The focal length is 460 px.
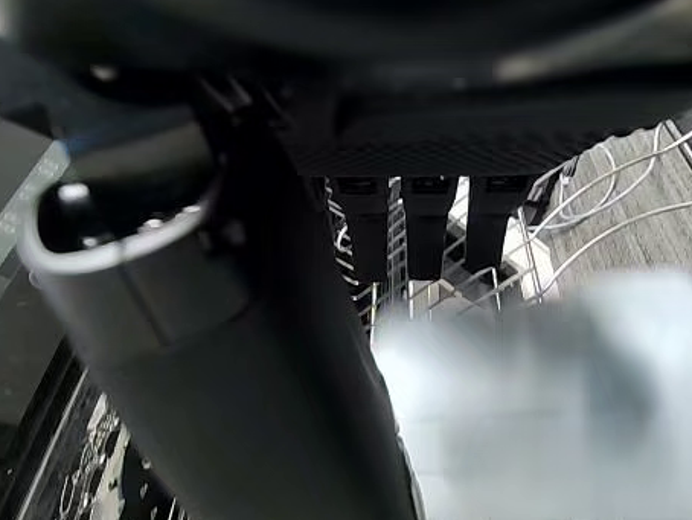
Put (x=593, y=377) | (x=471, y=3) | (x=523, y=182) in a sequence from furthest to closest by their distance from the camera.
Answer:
(x=593, y=377)
(x=523, y=182)
(x=471, y=3)

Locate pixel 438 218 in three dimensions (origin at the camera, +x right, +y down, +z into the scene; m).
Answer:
(0.025, -0.011, 0.126)

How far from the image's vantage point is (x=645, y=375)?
0.140 m

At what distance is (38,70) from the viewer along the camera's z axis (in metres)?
0.052

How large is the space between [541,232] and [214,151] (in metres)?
0.897

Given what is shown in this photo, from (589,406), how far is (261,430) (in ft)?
0.414

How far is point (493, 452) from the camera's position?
131mm

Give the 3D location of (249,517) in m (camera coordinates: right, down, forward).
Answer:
(-0.013, 0.035, 0.062)

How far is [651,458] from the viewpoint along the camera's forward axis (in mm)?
145

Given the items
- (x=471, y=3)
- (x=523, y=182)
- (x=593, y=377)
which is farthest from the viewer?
(x=593, y=377)

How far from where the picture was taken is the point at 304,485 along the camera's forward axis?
61mm

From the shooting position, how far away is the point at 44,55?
5.0cm

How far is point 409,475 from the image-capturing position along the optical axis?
0.083 meters

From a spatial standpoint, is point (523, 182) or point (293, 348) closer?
point (293, 348)

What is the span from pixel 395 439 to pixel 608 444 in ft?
0.311

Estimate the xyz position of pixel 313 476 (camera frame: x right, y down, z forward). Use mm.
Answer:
(-5, 29, 61)

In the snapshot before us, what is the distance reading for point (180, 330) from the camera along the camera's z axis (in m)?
0.050

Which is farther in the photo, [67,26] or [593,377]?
[593,377]

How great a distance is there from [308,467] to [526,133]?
54 millimetres

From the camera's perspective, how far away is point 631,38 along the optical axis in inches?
1.77

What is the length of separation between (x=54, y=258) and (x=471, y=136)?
52mm

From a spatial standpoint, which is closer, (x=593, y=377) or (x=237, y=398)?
(x=237, y=398)
